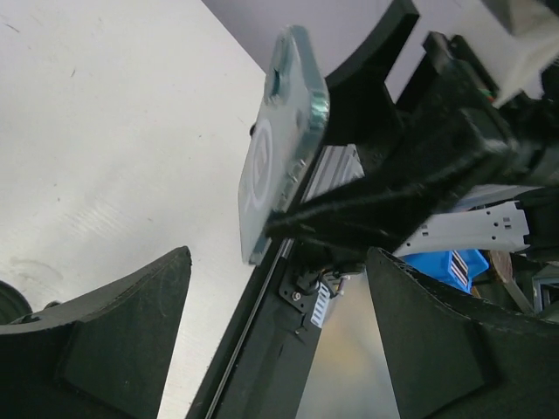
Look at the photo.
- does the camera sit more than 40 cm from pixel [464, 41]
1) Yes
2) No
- 2
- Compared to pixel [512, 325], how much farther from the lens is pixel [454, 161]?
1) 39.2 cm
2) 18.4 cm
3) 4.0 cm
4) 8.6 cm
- 4
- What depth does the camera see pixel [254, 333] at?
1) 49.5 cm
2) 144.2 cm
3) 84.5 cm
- 1
